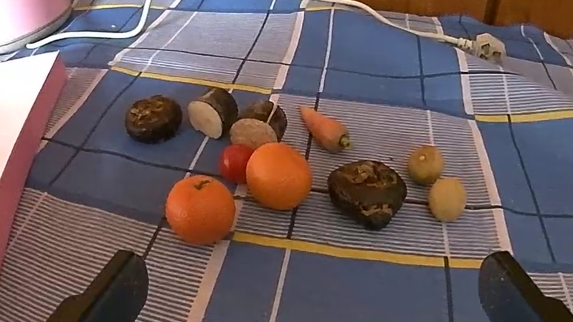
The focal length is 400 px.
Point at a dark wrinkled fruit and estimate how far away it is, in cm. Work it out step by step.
Position in the image: (370, 192)
Endpoints: (335, 169), (397, 211)
Apparent span = √((397 - 335)² + (211 - 169)²) = 75 px
True span ≈ 4.5 cm
Depth = focal length × true span / apparent span = 400 × 4.5 / 75 = 24.0 cm
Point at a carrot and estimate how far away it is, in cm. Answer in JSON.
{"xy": [329, 133], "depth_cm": 28.5}
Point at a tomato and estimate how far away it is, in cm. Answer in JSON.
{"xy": [235, 156], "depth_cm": 25.4}
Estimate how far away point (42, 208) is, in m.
0.222
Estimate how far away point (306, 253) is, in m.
0.219
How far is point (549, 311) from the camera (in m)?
0.070
